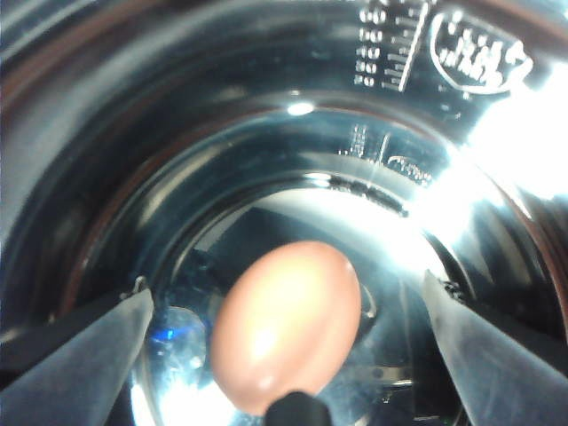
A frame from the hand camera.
Prompt: How far into the scene is the egg at <286, 324>, counting from the camera? Answer in a sentence.
Response: From where the picture was taken, the egg at <286, 324> is about 10.8 cm away.

Prompt: Farther one, the spot at <265, 111> or the spot at <130, 48>? Answer in a sentence.
Response: When the spot at <265, 111> and the spot at <130, 48> are compared by camera distance, the farther is the spot at <265, 111>.

Prompt: Estimate the distance between the camera and the spot at <162, 122>. Answer in a sentence.
Response: The camera depth at the spot at <162, 122> is 14.7 cm.

Prompt: Depth to the spot at <273, 155>, please. Answer in a sentence.
Response: The image puts the spot at <273, 155> at a depth of 17.3 cm.

Prompt: How far is the egg at <286, 324> to the spot at <273, 155>? Answer in a sentence.
Response: Taking depth into account, the egg at <286, 324> and the spot at <273, 155> are 8.5 cm apart.

